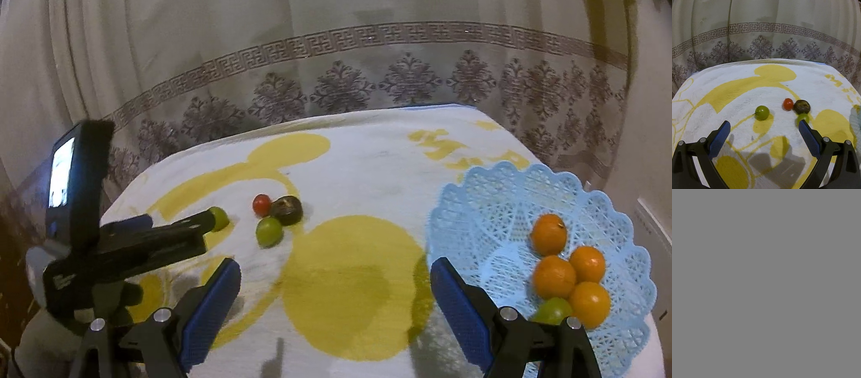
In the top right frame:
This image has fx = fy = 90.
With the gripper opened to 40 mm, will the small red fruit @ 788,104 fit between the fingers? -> Yes
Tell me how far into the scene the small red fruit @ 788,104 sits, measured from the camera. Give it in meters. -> 0.195
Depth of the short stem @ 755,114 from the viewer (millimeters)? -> 178
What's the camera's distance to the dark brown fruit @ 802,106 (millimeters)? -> 187
